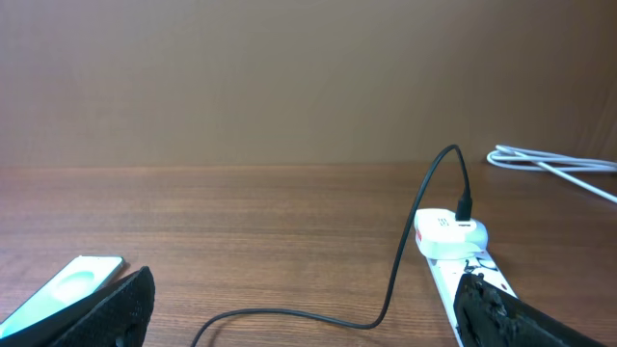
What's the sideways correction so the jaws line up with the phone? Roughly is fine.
left 26cm
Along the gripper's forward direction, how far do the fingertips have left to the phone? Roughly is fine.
about 21cm
